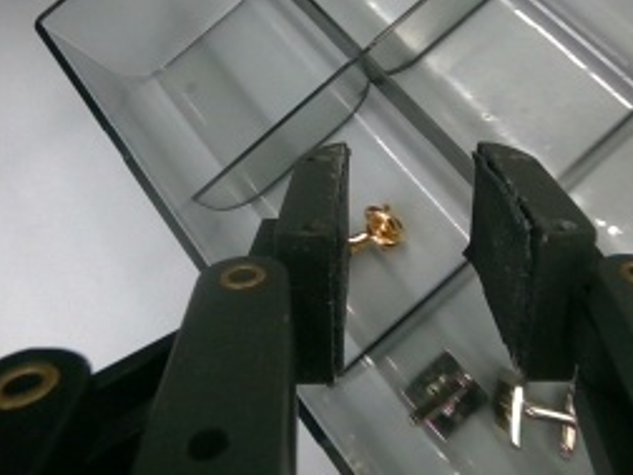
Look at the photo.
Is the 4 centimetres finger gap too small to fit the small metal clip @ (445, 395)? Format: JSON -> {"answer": false}
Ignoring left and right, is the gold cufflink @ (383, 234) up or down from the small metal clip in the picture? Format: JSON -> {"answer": "up"}
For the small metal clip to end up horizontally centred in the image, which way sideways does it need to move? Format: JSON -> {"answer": "left"}
